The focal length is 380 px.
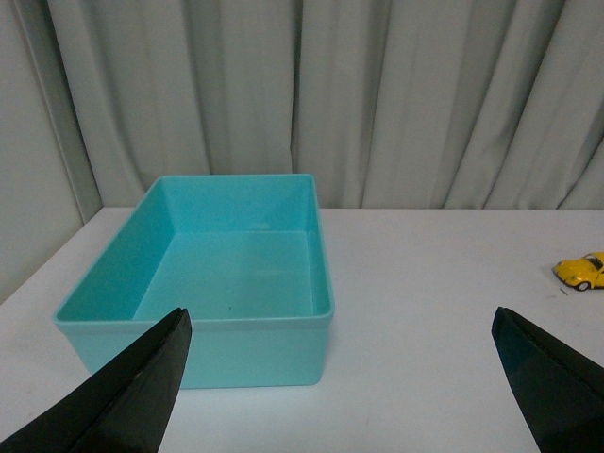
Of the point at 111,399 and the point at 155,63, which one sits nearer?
the point at 111,399

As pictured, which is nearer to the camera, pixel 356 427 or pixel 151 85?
pixel 356 427

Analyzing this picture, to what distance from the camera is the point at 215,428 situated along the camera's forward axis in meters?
0.335

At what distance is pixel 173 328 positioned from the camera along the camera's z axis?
0.088m

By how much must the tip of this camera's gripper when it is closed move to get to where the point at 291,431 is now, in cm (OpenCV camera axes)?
(-1.8, 15.7, 23.3)

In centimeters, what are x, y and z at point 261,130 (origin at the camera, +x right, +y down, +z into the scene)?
(-6.2, -15.8, 58.7)

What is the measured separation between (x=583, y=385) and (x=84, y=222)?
0.713 meters

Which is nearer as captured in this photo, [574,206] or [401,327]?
[401,327]

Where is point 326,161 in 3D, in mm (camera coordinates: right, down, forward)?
(40, -116, 624)

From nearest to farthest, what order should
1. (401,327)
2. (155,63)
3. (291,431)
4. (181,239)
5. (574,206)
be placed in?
(291,431) → (401,327) → (155,63) → (181,239) → (574,206)

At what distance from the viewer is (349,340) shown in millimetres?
427

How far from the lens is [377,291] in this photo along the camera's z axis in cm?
50.2

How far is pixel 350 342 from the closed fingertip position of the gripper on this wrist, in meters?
0.341

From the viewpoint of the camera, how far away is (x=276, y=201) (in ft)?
1.932

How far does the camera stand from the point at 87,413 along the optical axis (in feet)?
0.209

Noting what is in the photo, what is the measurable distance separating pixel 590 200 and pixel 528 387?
767 mm

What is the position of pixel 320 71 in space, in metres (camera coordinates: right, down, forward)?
(0.027, -0.231, 0.540)

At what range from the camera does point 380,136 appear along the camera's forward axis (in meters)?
0.599

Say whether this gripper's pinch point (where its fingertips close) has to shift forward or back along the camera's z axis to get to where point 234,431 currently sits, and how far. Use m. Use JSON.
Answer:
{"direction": "forward", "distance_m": 0.232}

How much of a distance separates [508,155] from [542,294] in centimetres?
24.7

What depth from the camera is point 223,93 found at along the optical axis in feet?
1.861

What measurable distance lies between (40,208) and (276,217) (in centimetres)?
34.3

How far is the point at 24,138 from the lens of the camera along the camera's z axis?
509 mm

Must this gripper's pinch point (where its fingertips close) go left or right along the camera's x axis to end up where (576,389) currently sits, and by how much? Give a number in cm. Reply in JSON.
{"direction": "right", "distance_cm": 4.5}

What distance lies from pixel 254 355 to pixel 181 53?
42.8cm

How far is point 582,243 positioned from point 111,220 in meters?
0.807

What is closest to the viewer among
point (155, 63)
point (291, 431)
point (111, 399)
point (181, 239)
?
point (111, 399)
